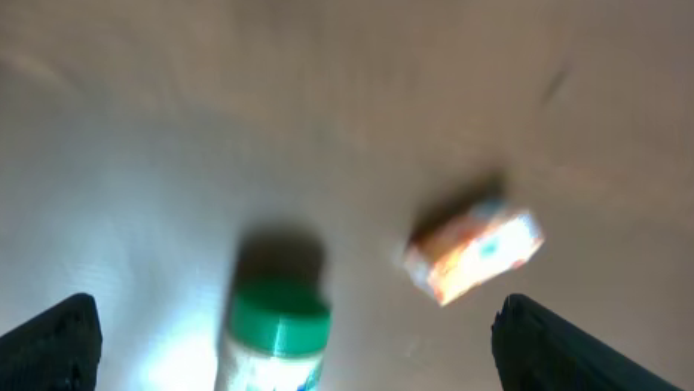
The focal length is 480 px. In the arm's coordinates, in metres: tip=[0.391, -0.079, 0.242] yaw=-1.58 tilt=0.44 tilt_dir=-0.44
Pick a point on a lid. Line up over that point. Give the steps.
Lid: at (280, 317)
Where the gripper would land: (226, 174)
Offset right in the picture ≈ 0.031 m
Offset up in the picture ≈ -0.083 m
Picture right, in the arm's axes = (cos(yaw), sin(yaw)) = (cos(-1.58), sin(-1.58)) = (-0.009, -1.000)
Picture up, in the arm's axes = (-sin(yaw), cos(yaw)) = (1.000, -0.009)
Move = offset right * picture right + offset up * picture up = 0.031 * (-0.009, -1.000) + (-0.083) * (1.000, -0.009) = (-0.083, -0.030) m
Goal = tip + move = (0.391, -0.079) + (-0.083, -0.030) = (0.308, -0.109) m
Length of the move = sqrt((-0.083)^2 + (-0.030)^2) = 0.088 m
Lined up to begin with (within 0.02 m)? 0.088 >= 0.02, so no
